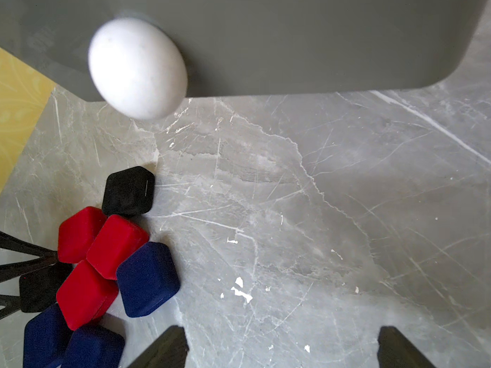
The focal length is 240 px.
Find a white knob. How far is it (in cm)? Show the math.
Position in the image: (137, 66)
Opposite edges: (107, 102), (167, 36)
Apparent size = √((167 - 107)² + (102 - 36)²) = 89 px
True size ≈ 2.7 cm
Distance = focal length × true size / apparent size = 240 × 2.7 / 89 = 7.3 cm
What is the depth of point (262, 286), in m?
0.22
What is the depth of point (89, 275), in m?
0.27
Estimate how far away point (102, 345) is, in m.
0.23
